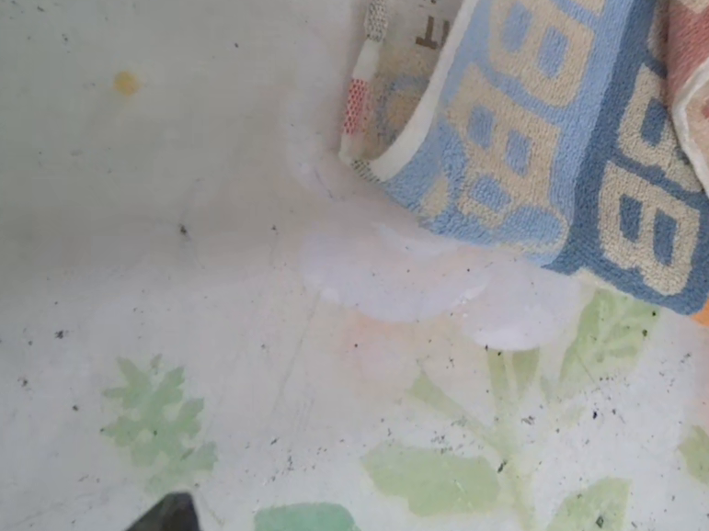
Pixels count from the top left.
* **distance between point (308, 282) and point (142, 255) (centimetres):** 4.2
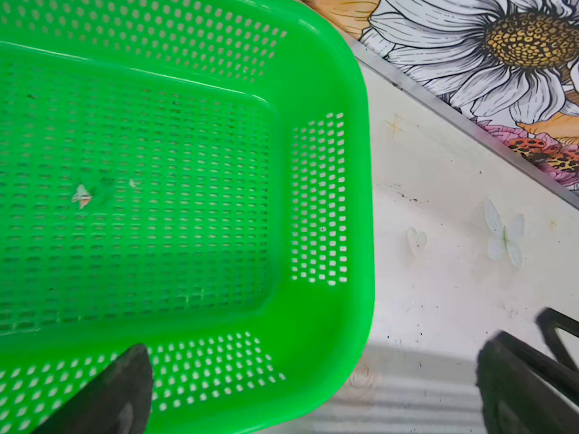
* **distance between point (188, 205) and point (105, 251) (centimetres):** 6.5
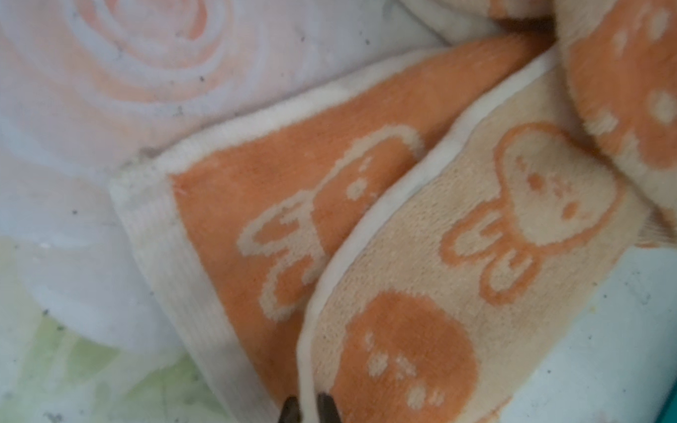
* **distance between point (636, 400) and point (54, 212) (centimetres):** 30.0
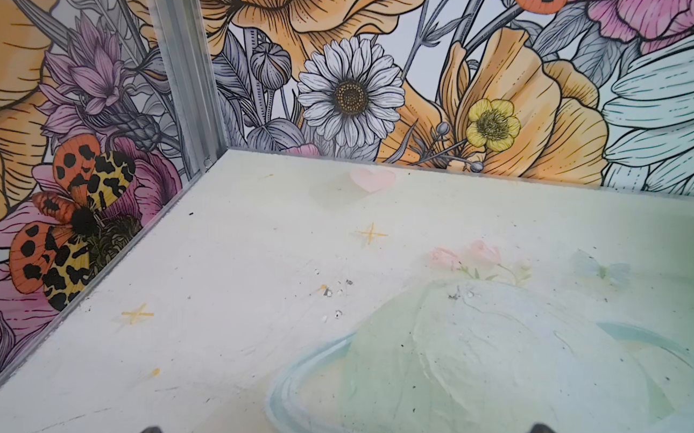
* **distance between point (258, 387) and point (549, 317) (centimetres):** 20.7
